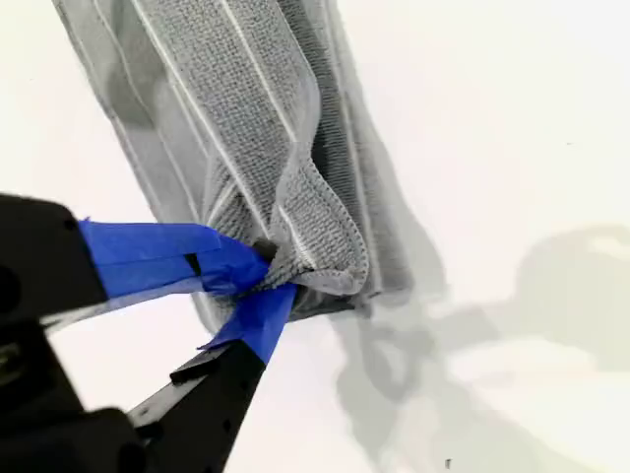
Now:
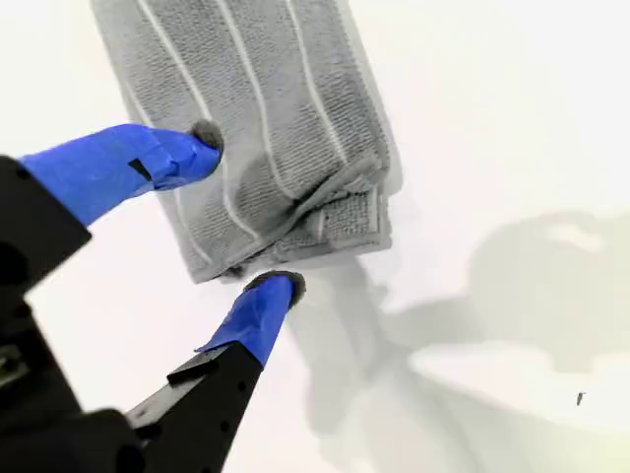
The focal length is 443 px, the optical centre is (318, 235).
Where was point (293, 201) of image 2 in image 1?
moved
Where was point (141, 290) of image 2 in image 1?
[127, 372]
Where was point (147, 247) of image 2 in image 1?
[129, 341]
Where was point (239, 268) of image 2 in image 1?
hidden
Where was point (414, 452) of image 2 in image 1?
out of view
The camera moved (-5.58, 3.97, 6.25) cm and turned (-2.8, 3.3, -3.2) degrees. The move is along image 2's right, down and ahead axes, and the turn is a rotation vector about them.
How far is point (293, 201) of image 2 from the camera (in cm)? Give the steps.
Same point in image 1: it moved, so can't triangulate
Estimated depth ≈ 16.8 cm
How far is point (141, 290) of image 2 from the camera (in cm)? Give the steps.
Same point in image 1: (127, 372)
Lens distortion: small
Without the rotation = (127, 372) rotated by (2.8, -3.3, 3.2) degrees = (92, 340)
Shift in y = 340 − 290 = 50 px
Pixels from centre = 340 − 235 = 105 px
Depth = (focal length × move down − pixels from centre × move ahead) ÷ shift = (443 × 3.97 − 105 × 6.25) ÷ 50 = (1758.71 − 656.25) ÷ 50 = 1102.46 ÷ 50 = 22.0 cm
